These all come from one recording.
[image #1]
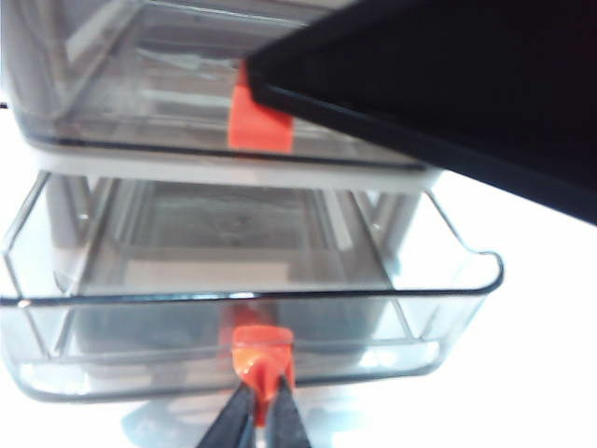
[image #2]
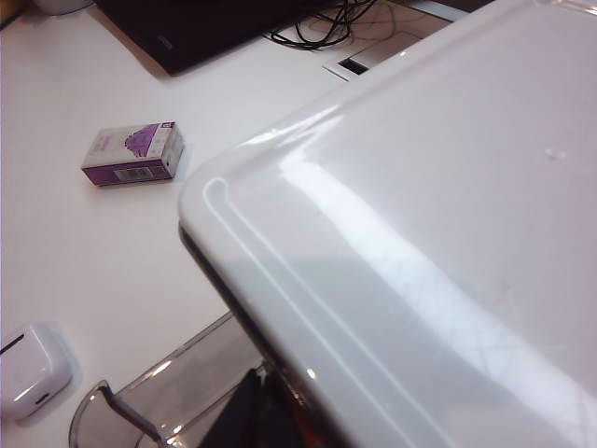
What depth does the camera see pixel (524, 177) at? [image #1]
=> Approximately 68 millimetres.
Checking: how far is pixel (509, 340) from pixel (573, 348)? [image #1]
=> The distance is about 37 millimetres.
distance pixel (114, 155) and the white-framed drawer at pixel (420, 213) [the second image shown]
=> About 330 millimetres, straight-line.
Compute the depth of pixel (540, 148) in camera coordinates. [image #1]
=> The camera is 72 millimetres from pixel (540, 148).
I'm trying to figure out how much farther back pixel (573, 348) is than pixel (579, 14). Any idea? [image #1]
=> 165 millimetres farther.
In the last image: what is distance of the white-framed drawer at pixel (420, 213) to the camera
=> The camera is 104 millimetres from the white-framed drawer at pixel (420, 213).
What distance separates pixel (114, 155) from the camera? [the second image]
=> 367 millimetres or so.
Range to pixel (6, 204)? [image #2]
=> About 395 millimetres.
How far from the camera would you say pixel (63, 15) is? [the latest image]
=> 722 millimetres, roughly.
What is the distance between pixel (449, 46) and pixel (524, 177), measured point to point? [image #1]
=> approx 26 millimetres
